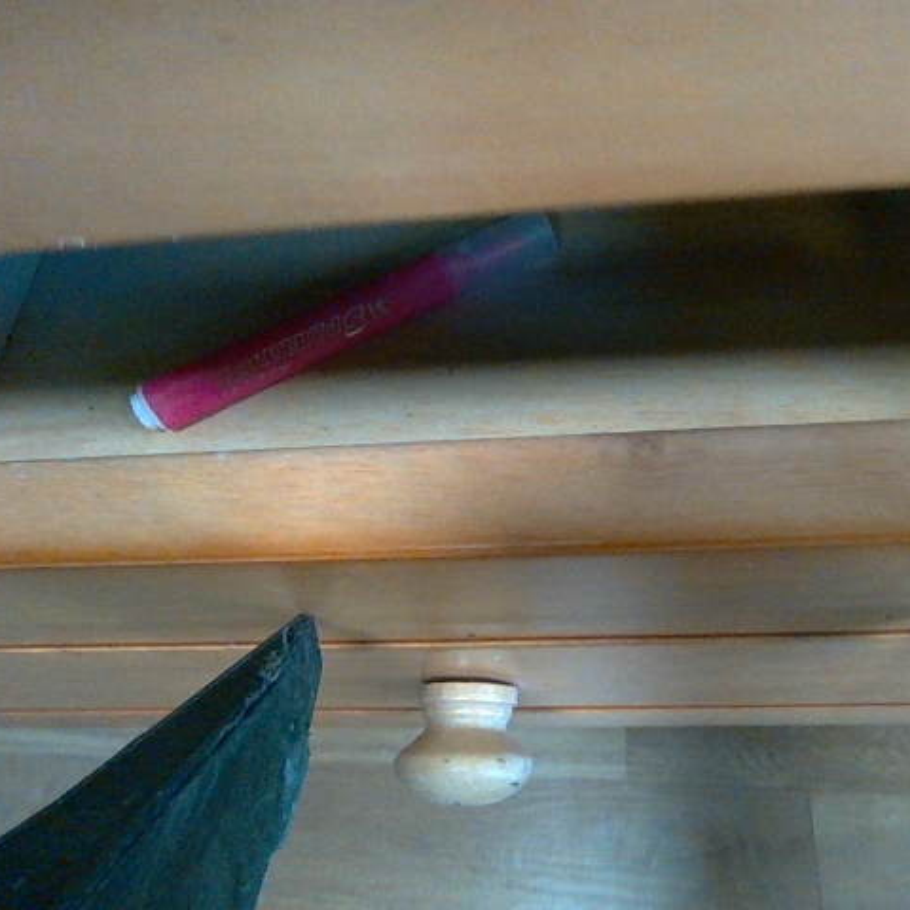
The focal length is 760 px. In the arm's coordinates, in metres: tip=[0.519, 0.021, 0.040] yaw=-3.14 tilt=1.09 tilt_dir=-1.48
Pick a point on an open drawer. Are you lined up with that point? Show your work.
Open drawer: pixel (552, 484)
Where the gripper would land, going straight down: (612, 634)
Offset right in the picture: about -0.004 m
Offset up in the picture: about 0.007 m
Picture right, in the arm's axes = (cos(yaw), sin(yaw)) = (cos(-3.14), sin(-3.14)) = (-1.000, -0.002)
Picture up, in the arm's axes = (-sin(yaw), cos(yaw)) = (0.002, -1.000)
Move = offset right * picture right + offset up * picture up = -0.004 * (-1.000, -0.002) + 0.007 * (0.002, -1.000) = (0.004, -0.007) m
Target = tip + move = (0.519, 0.021) + (0.004, -0.007) = (0.523, 0.014) m
Distance to move = sqrt(0.004^2 + (-0.007)^2) = 0.008 m
Lined up (within 0.02 m)? 0.008 < 0.02, so yes
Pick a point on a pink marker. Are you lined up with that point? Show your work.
Pink marker: pixel (334, 323)
Where the gripper would land, going straight down: (612, 634)
Offset right in the picture: about -0.079 m
Offset up in the picture: about 0.109 m
Picture right, in the arm's axes = (cos(yaw), sin(yaw)) = (cos(-3.14), sin(-3.14)) = (-1.000, -0.002)
Picture up, in the arm's axes = (-sin(yaw), cos(yaw)) = (0.002, -1.000)
Move = offset right * picture right + offset up * picture up = -0.079 * (-1.000, -0.002) + 0.109 * (0.002, -1.000) = (0.079, -0.109) m
Target = tip + move = (0.519, 0.021) + (0.079, -0.109) = (0.598, -0.088) m
Distance to move = sqrt(0.079^2 + (-0.109)^2) = 0.135 m
Lined up (within 0.02 m)? 0.135 >= 0.02, so no
